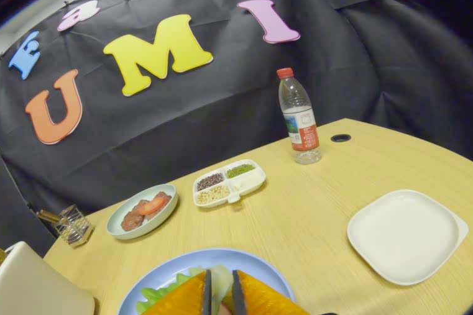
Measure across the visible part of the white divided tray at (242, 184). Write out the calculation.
Real span ~ 16.9 cm
Edges: (193, 198), (263, 170)
Apparent span = sqrt((263 - 193)**2 + (198 - 170)**2) = 75 px
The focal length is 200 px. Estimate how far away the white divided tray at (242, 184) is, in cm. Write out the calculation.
Depth = focal length * real span / apparent span = 200 * 16.9 / 75 = 45.1 cm
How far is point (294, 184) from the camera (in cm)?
37.0
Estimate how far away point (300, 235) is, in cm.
24.3
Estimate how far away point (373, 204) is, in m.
0.215
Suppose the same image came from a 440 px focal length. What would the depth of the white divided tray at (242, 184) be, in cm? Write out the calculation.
Depth = focal length * real span / apparent span = 440 * 16.9 / 75 = 99.1 cm
